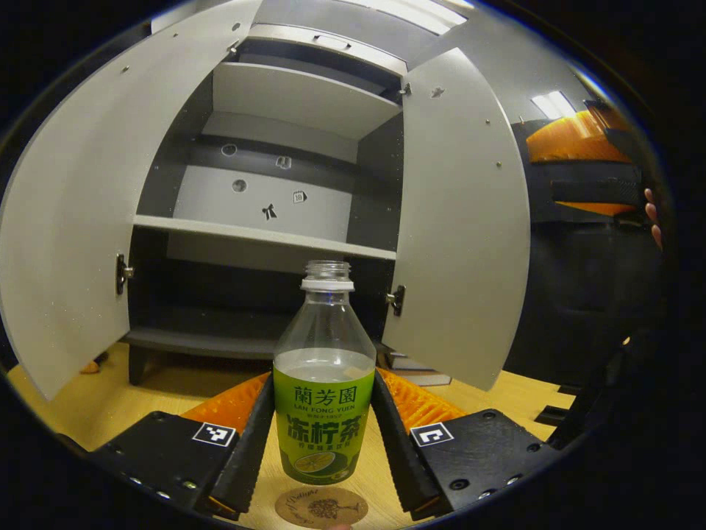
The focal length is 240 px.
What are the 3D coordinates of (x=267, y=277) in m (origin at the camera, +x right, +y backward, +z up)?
(-0.210, -0.550, -0.034)

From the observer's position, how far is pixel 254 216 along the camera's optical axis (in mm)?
544

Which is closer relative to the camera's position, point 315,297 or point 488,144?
point 315,297

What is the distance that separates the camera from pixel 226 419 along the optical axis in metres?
0.073

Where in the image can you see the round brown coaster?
[322, 506]

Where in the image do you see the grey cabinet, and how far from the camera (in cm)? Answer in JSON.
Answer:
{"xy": [267, 235], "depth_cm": 31.7}

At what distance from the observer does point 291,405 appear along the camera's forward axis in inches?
4.05

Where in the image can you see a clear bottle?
(323,383)

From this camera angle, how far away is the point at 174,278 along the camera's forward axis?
1.457 ft

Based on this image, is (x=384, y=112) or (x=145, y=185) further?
(x=384, y=112)

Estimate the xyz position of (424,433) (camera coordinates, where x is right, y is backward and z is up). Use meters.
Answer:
(0.030, -0.065, -0.073)

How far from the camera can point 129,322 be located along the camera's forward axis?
0.214 metres

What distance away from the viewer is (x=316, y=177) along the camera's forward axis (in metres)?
0.608

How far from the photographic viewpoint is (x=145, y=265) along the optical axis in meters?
0.286

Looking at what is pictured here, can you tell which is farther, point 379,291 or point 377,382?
point 379,291

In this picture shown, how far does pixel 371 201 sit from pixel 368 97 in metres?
0.315

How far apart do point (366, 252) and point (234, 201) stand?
375mm

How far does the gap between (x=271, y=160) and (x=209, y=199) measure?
0.662 ft

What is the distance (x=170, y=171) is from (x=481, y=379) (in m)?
0.671

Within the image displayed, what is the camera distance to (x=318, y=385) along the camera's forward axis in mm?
102
